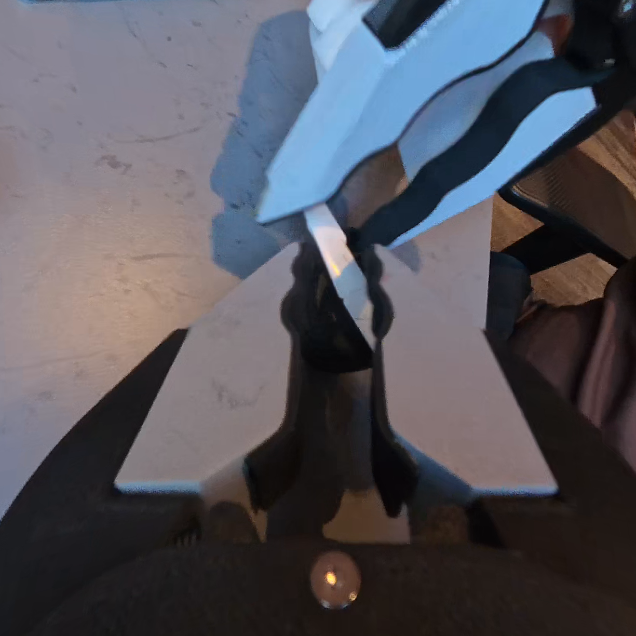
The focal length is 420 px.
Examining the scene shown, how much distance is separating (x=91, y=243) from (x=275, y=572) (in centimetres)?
11.1

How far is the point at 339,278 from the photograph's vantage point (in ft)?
0.46

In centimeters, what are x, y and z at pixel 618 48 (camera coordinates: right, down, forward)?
(8.6, -7.8, 11.0)

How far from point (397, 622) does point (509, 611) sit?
0.042 feet

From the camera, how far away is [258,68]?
0.18 m

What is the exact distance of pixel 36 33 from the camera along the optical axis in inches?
5.20

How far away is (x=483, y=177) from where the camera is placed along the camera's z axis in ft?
0.46

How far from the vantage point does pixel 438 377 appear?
0.08 metres

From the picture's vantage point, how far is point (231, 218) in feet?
0.51

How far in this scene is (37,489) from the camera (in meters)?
0.07

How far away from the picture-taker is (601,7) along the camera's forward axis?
3.94 inches

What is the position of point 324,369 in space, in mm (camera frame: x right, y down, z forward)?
(3, 18, 153)

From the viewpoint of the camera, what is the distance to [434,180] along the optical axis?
14.3 cm

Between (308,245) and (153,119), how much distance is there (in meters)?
0.08

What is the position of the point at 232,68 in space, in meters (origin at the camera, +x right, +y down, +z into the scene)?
(-0.036, -0.107, 0.171)
